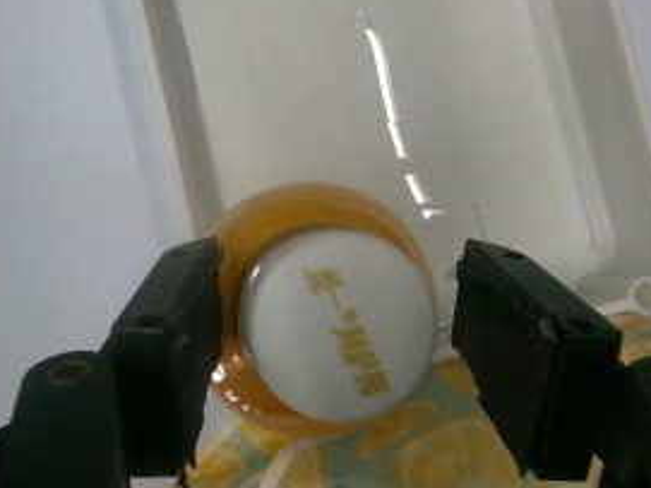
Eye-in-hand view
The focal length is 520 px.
Please determine how far apart the cloth at <404, 479> and the surface at <70, 118> are. No need to be exact.
Approximately 21 centimeters
What's the depth of the cloth at <404, 479> in this frame? No need to be exact.
Approximately 17 centimeters
Tell me the distance from the camera to the surface at <51, 109>. No need to be exact.
Approximately 24 centimeters
